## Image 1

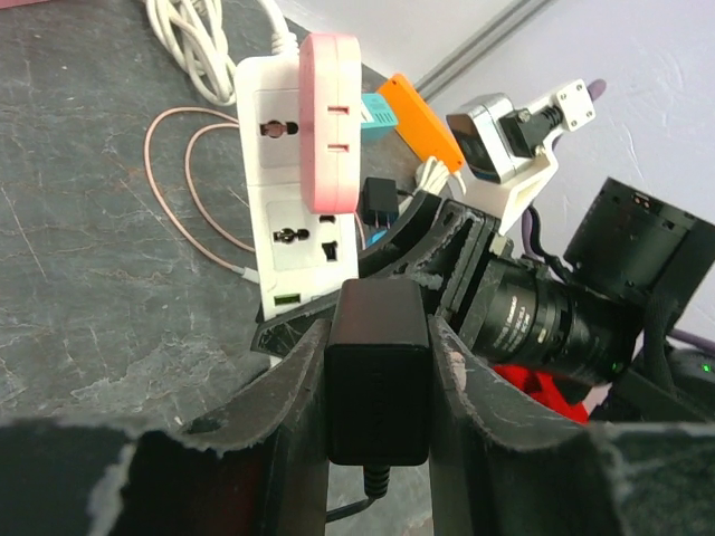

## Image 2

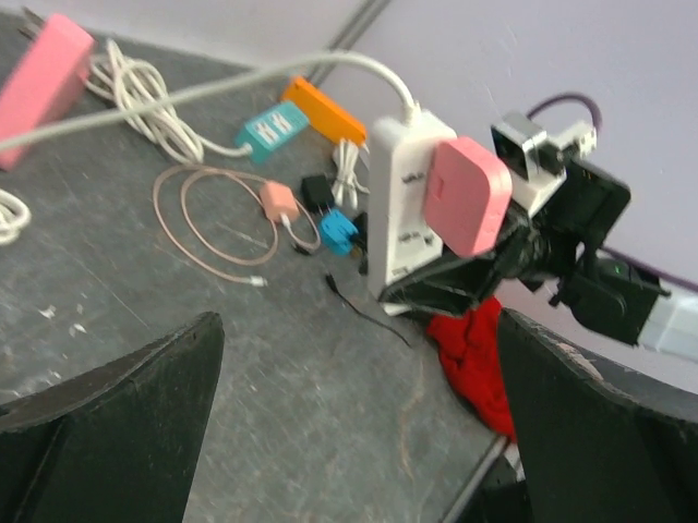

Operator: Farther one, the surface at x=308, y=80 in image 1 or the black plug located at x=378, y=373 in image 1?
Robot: The surface at x=308, y=80 in image 1 lies farther out.
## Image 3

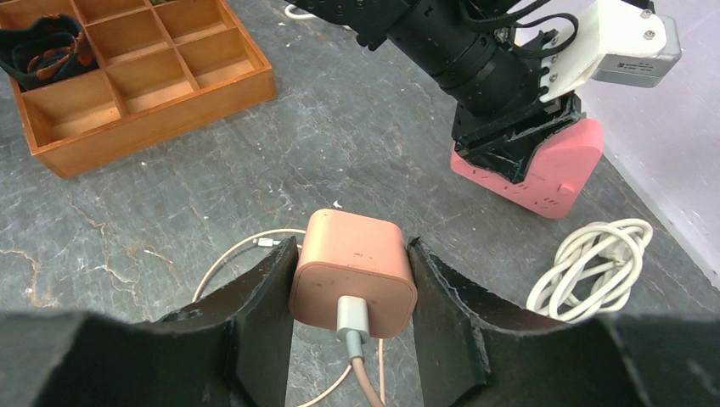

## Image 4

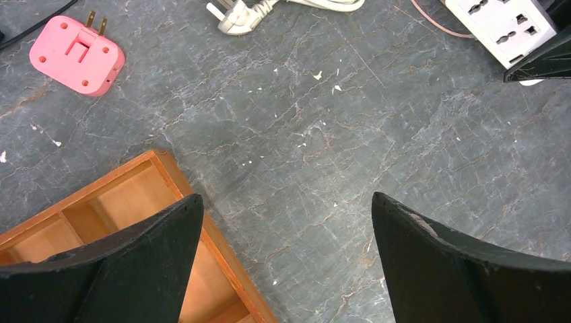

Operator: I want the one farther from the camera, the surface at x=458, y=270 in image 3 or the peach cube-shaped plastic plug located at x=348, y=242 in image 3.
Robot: The farther one is the surface at x=458, y=270 in image 3.
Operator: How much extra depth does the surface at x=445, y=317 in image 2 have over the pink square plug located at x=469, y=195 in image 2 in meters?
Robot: 0.404 meters, approximately.
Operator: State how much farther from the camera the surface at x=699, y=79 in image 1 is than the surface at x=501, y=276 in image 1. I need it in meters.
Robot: It's 0.319 meters farther away.
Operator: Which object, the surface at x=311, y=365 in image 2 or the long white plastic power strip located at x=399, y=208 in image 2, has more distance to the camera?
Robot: Farther: the surface at x=311, y=365 in image 2
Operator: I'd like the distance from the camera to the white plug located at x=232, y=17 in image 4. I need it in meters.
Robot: Depth: 0.273 meters.
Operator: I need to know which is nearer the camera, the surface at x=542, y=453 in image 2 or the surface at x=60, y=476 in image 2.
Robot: The surface at x=60, y=476 in image 2, by the look of it.
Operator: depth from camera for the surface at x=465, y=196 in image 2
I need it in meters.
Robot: It's 0.281 meters away.
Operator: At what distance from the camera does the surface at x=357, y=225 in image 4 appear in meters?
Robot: Its depth is about 0.325 meters.
